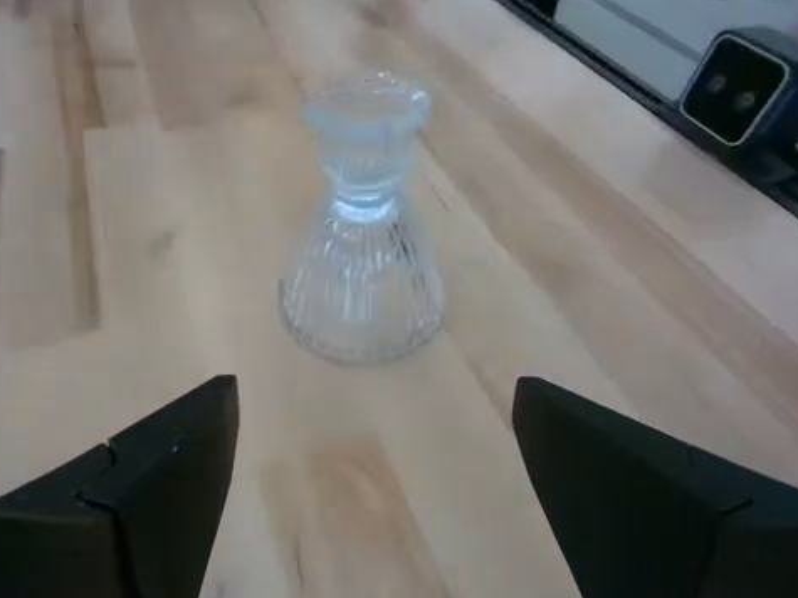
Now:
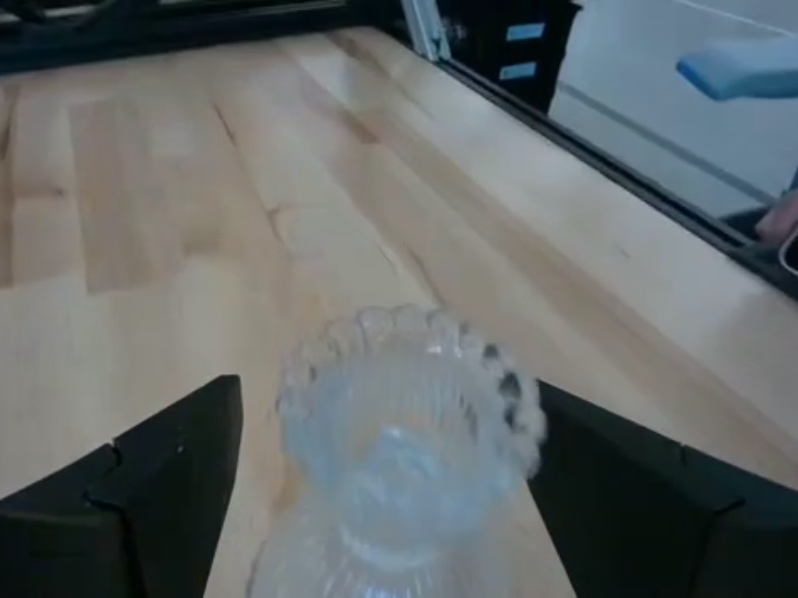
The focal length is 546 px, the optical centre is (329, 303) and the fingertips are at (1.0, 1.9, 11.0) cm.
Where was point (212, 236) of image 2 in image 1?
[250, 92]
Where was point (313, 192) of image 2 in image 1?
[330, 64]
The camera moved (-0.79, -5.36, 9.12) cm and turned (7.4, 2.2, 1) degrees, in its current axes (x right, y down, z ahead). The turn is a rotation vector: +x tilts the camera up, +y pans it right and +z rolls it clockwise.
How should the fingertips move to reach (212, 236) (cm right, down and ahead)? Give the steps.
In image 1: (250, 92)
Lens distortion: small
With the camera's turn undone = (250, 92) rotated by (-7.4, -2.2, -1) degrees = (229, 170)
Disparity in y = 170 − 236 = -66 px
Pixels from centre = 170 − 303 = -133 px
Depth = (focal length × move down − pixels from centre × move ahead) ÷ disparity = (546 × (-5.36) − (-133) × 9.12) ÷ (-66) = (-2926.56 − (-1212.96)) ÷ (-66) = -1713.6 ÷ (-66) = 26.0 cm
Right of the camera = (x − centre x) × depth ÷ focal length = (212 − 329) × 26.0 ÷ 546 = -5.6 cm
Down from the camera = (y − centre y) × depth ÷ focal length = (236 − 303) × 26.0 ÷ 546 = -3.2 cm
Offset = (right, down, depth) − fingertips = (-5.6, -3.2, 26.0) − (1.0, 1.9, 11.0) = (-6.6, -5.1, 15.0) cm
Is that point where the fingertips would close? no
